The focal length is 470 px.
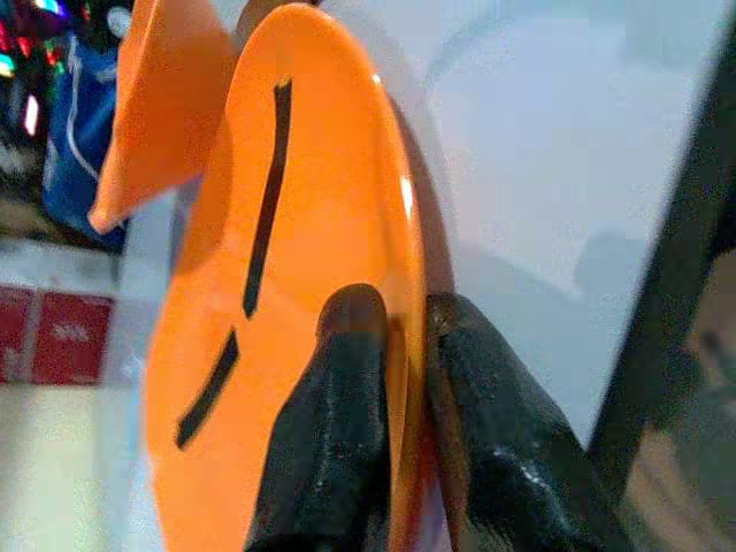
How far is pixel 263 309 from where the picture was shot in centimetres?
17.9

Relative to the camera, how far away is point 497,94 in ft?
0.313

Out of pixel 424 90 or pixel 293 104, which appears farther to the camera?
pixel 293 104

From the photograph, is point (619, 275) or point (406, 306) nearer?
point (619, 275)

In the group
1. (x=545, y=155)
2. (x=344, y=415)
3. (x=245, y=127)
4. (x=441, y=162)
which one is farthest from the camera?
(x=245, y=127)

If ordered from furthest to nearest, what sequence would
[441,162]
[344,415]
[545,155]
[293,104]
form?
1. [293,104]
2. [441,162]
3. [545,155]
4. [344,415]

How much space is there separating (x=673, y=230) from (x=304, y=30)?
0.123 m

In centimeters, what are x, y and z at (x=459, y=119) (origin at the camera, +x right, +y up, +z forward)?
(2.1, 3.4, 10.4)

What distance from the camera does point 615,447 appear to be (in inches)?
2.80

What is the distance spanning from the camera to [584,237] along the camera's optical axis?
0.077 meters

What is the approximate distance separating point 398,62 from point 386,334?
7.8 cm

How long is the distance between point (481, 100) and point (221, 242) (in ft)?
0.556

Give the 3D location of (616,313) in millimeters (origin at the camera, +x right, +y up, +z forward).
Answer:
(39, -7, 71)

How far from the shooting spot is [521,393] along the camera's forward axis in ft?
0.215

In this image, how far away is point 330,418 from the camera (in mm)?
61

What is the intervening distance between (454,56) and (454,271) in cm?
5.0

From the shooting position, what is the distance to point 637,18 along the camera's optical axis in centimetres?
7.3

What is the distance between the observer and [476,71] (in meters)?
0.101

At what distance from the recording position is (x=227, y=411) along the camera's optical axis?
0.640ft

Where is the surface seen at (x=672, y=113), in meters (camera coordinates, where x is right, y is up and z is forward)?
(0.045, 0.023, 0.068)

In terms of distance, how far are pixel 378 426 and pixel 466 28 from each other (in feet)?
0.292
